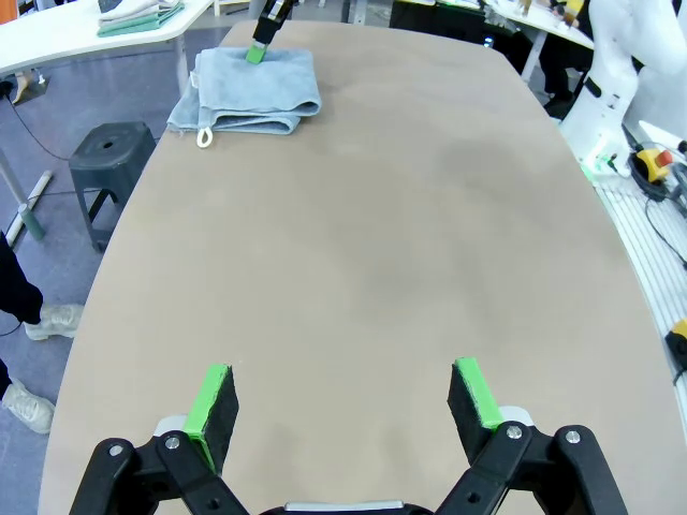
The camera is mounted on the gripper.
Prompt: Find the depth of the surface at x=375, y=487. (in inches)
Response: Somewhere near 9.5 in.

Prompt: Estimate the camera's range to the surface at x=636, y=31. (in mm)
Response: The surface at x=636, y=31 sits about 486 mm away.

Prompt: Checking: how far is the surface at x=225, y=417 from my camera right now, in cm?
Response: Around 11.6 cm.

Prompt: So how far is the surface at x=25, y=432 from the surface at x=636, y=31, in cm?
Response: 196.2 cm

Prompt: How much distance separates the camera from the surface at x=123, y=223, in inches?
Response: Depth: 14.0 in.

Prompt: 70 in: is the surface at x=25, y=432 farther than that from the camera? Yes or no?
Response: no

